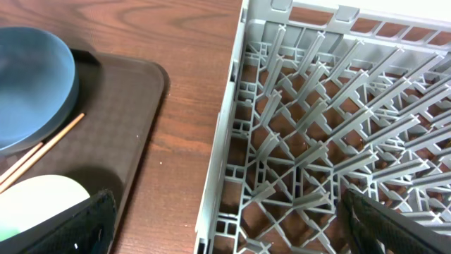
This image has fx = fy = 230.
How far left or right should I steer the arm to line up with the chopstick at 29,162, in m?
Left 0.255 m.
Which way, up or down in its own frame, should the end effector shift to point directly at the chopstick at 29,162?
Down.
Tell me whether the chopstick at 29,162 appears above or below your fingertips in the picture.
Above.
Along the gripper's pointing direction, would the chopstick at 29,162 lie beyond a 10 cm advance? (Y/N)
Y.
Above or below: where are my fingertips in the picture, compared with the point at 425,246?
Above.
